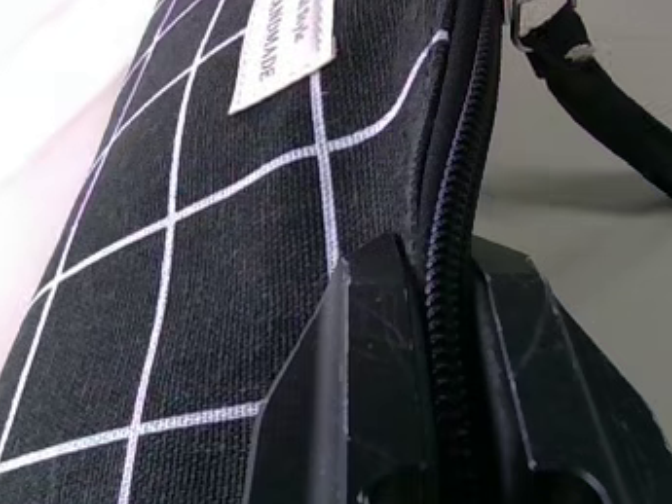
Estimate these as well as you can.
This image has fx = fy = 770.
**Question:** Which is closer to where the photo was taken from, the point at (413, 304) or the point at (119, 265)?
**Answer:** the point at (413, 304)

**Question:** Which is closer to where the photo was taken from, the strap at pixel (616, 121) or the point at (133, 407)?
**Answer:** the point at (133, 407)

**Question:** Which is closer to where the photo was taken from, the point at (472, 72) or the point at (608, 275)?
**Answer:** the point at (472, 72)

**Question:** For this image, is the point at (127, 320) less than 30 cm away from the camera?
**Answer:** yes

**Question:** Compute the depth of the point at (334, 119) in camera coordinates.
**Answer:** about 12.5 cm

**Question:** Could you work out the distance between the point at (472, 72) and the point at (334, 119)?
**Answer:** about 3.2 cm

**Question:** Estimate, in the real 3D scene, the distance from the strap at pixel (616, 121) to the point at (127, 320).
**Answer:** about 9.7 cm

